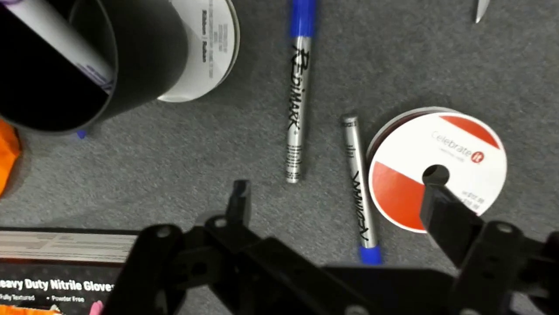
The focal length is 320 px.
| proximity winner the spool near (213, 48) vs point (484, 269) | Point (484, 269). |
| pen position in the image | (61, 43) |
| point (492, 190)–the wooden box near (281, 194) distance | Not in the image. |
